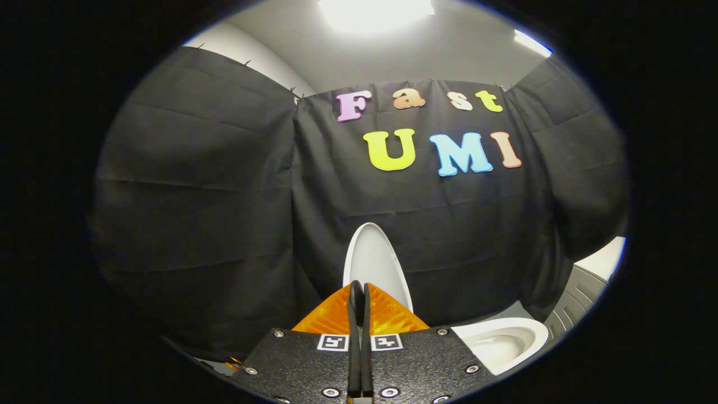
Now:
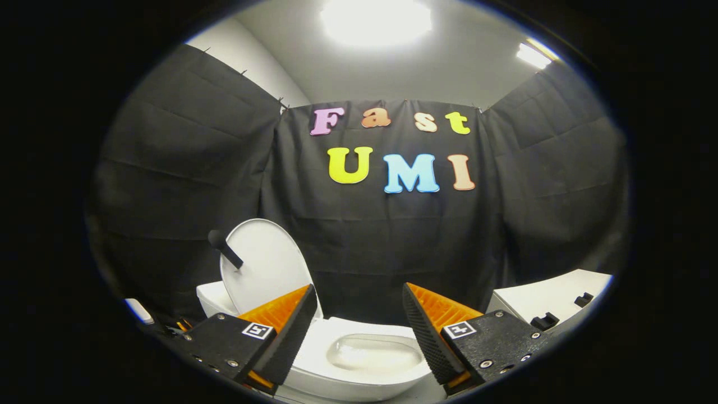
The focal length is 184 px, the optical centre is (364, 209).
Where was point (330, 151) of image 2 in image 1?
[366, 137]
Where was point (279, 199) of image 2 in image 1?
[315, 198]
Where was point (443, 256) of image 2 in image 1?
[505, 239]
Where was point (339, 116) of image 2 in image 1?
[366, 100]
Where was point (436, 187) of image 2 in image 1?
[490, 166]
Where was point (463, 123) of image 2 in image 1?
[494, 101]
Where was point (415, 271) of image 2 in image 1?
[478, 259]
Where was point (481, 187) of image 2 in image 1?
[525, 163]
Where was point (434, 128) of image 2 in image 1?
[469, 106]
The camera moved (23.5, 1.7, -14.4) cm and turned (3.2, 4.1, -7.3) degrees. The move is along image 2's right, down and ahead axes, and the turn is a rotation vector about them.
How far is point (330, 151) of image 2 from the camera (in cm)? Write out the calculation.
Match in image 1: (366, 137)
Lens distortion: too large to triangulate
Depth ~ 121.6 cm
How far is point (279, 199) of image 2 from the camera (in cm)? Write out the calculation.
Match in image 1: (315, 198)
Lens distortion: too large to triangulate
Depth ~ 114.9 cm
